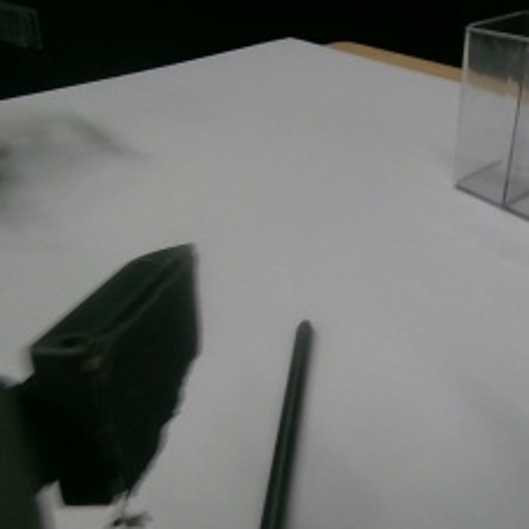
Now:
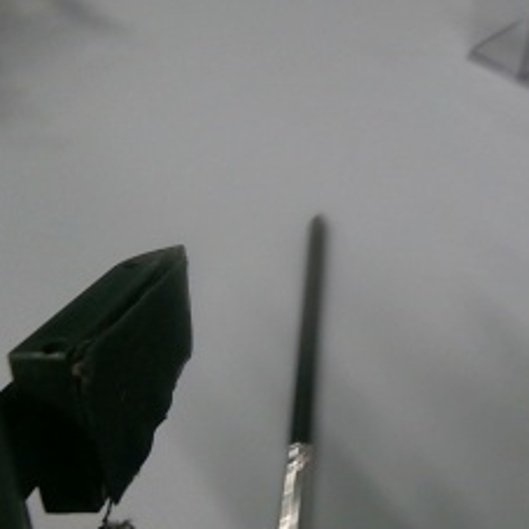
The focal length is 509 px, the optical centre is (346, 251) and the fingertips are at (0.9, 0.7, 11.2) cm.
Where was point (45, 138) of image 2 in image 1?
[53, 242]
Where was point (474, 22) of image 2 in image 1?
[458, 160]
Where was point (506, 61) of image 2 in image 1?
[489, 193]
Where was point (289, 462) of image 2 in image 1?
out of view
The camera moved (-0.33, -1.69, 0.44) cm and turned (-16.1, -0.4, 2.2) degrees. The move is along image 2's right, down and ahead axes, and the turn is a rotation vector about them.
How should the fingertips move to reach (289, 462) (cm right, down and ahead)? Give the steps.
Match in image 1: out of view, so can't triangulate
Depth by eye ≈ 16.7 cm
Right of the camera = (x - centre x) * depth / focal length = (289 - 346) * 16.7 / 509 = -1.9 cm
Down from the camera = (y - centre y) * depth / focal length = (462 - 251) * 16.7 / 509 = 6.9 cm
Offset = (right, down, depth) - fingertips = (-1.9, 6.9, 16.7) - (0.9, 0.7, 11.2) = (-2.8, 6.2, 5.5) cm
Between the fingers? no
